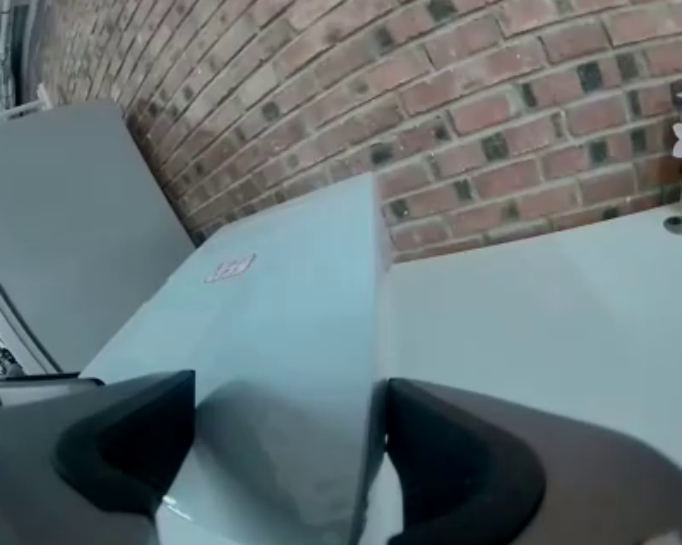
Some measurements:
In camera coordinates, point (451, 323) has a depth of 0.378 metres.
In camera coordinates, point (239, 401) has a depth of 0.087 metres.
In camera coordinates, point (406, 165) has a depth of 0.442 metres.
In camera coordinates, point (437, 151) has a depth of 0.411 metres.
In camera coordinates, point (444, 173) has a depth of 0.428 metres.
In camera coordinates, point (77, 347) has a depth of 0.373 metres.
